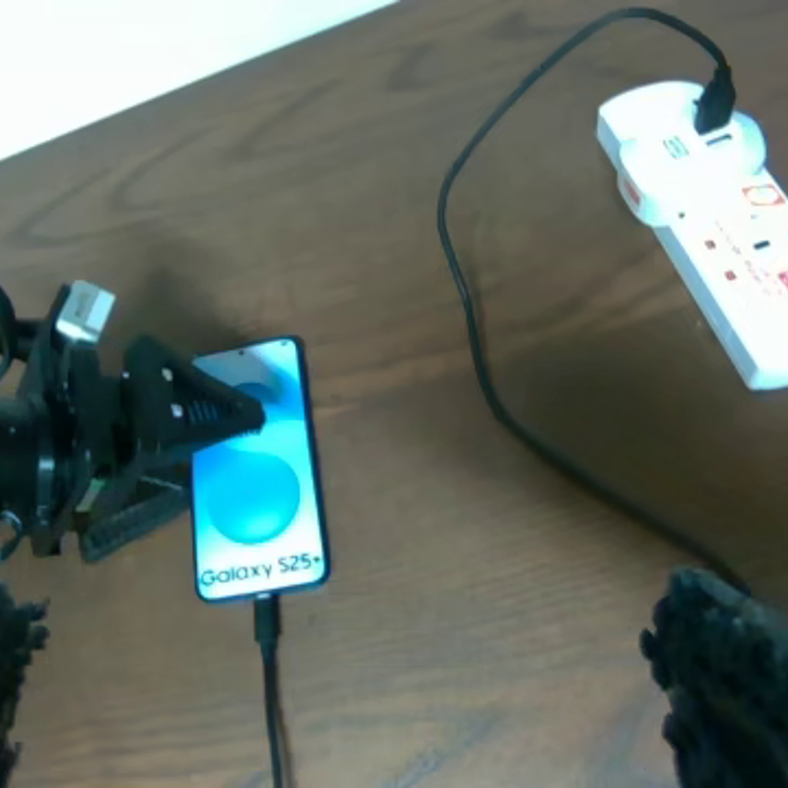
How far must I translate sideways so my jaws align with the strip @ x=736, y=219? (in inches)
Right: 8.7 in.
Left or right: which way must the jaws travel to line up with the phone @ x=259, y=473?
Left.
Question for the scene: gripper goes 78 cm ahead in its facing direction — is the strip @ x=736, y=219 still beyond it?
No.
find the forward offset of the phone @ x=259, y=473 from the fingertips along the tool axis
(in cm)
29.0 cm.
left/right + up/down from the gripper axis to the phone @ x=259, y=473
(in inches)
Left: 1.6 in, down: 5.8 in.
